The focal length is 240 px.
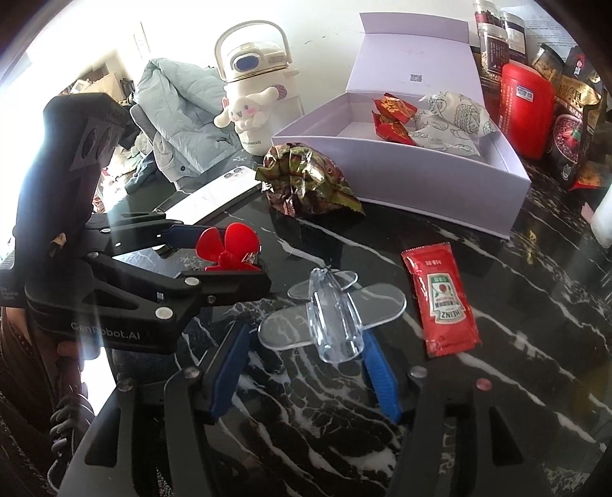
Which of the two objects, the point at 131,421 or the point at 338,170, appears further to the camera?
the point at 338,170

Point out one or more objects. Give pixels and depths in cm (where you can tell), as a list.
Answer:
- ketchup sachet (439, 301): 12.0 cm
- clear plastic plane (332, 317)

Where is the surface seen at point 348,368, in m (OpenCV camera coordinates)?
(0.024, 0.056, 0.117)

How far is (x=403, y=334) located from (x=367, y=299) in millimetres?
32

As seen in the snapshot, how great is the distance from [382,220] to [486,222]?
3.61 inches

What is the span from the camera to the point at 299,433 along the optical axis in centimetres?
9.8

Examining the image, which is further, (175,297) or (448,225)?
(448,225)

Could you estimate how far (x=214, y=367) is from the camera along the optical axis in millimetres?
78

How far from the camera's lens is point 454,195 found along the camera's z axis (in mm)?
148

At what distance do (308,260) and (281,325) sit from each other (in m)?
0.053

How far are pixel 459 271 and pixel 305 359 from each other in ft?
0.390

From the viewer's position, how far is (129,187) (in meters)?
0.741

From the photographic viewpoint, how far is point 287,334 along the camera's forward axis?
136 mm

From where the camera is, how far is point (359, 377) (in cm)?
11.2

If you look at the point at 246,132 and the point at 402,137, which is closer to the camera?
the point at 402,137

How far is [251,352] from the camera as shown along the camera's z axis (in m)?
0.133

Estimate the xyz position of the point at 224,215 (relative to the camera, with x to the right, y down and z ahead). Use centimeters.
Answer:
(-8.2, -5.1, 22.8)

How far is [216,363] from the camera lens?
80mm
